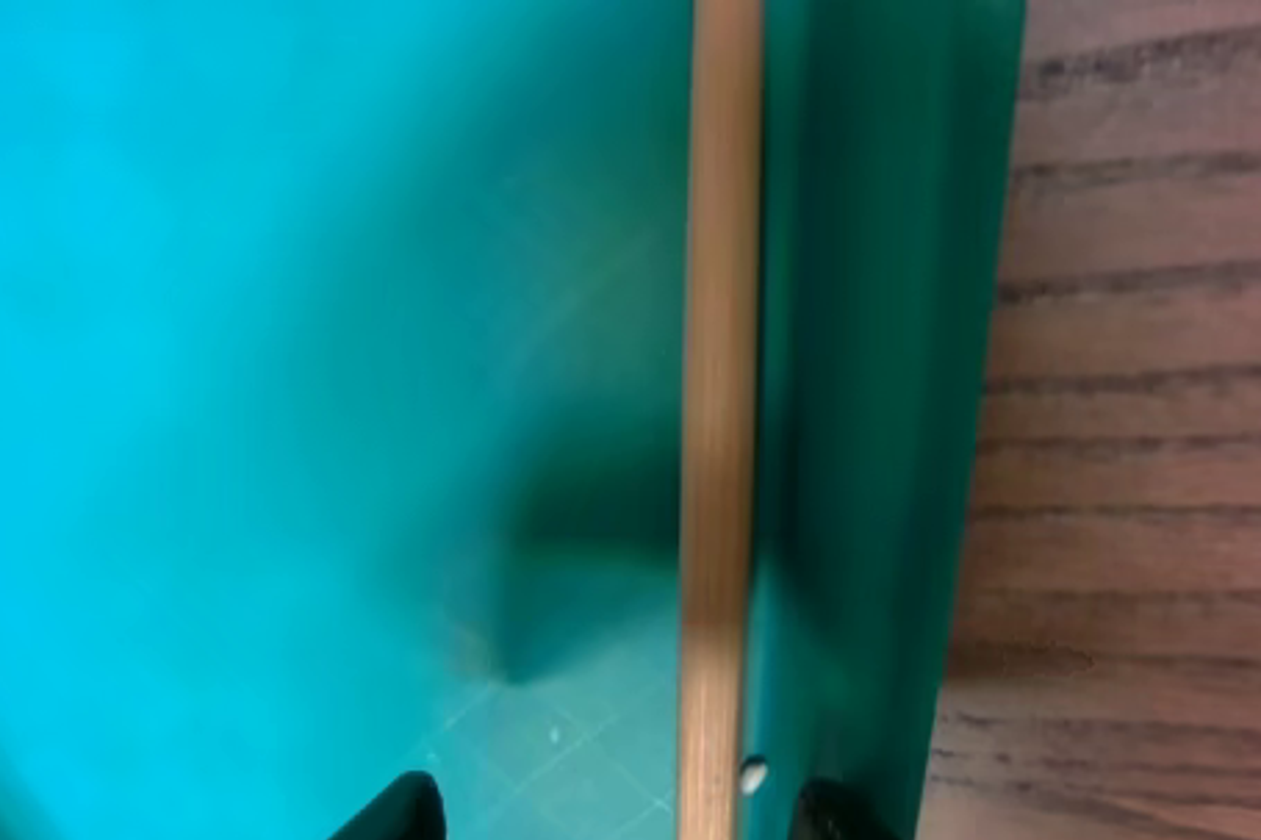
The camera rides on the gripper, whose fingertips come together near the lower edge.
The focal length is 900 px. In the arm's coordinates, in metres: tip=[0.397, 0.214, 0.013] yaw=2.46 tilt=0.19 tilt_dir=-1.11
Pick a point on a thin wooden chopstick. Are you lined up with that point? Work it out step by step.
Thin wooden chopstick: pixel (719, 472)
Where the gripper would land: (632, 747)
Offset right in the image ≈ 0.010 m
Offset up in the image ≈ 0.037 m
Image right, in the arm's axes = (cos(yaw), sin(yaw)) = (cos(2.46), sin(2.46)) = (-0.777, 0.630)
Image up, in the arm's axes = (-sin(yaw), cos(yaw)) = (-0.630, -0.777)
Move = offset right × image right + offset up × image up = 0.010 × (-0.777, 0.630) + 0.037 × (-0.630, -0.777) = (-0.031, -0.022) m
Target = tip + move = (0.397, 0.214) + (-0.031, -0.022) = (0.366, 0.192) m
Length of the move = √((-0.031)² + (-0.022)²) = 0.038 m
Lined up (within 0.02 m)? 0.038 ≥ 0.02, so no
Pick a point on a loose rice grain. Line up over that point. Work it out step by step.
Loose rice grain: pixel (757, 777)
Where the gripper would land: (632, 747)
Offset right in the image ≈ 0.015 m
Offset up in the image ≈ -0.002 m
Image right, in the arm's axes = (cos(yaw), sin(yaw)) = (cos(2.46), sin(2.46)) = (-0.777, 0.630)
Image up, in the arm's axes = (-sin(yaw), cos(yaw)) = (-0.630, -0.777)
Move = offset right × image right + offset up × image up = 0.015 × (-0.777, 0.630) + (-0.002) × (-0.630, -0.777) = (-0.010, 0.011) m
Target = tip + move = (0.397, 0.214) + (-0.010, 0.011) = (0.387, 0.225) m
Length of the move = √((-0.010)² + 0.011²) = 0.015 m
Lined up to begin with (within 0.02 m)? 0.015 < 0.02, so yes
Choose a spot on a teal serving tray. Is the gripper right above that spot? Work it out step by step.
Teal serving tray: pixel (153, 417)
Where the gripper would land: (632, 747)
Offset right in the image ≈ -0.057 m
Offset up in the image ≈ 0.039 m
Image right, in the arm's axes = (cos(yaw), sin(yaw)) = (cos(2.46), sin(2.46)) = (-0.777, 0.630)
Image up, in the arm's axes = (-sin(yaw), cos(yaw)) = (-0.630, -0.777)
Move = offset right × image right + offset up × image up = -0.057 × (-0.777, 0.630) + 0.039 × (-0.630, -0.777) = (0.020, -0.066) m
Target = tip + move = (0.397, 0.214) + (0.020, -0.066) = (0.417, 0.148) m
Length of the move = √(0.020² + (-0.066)²) = 0.069 m
Lined up (within 0.02 m)? 0.069 ≥ 0.02, so no
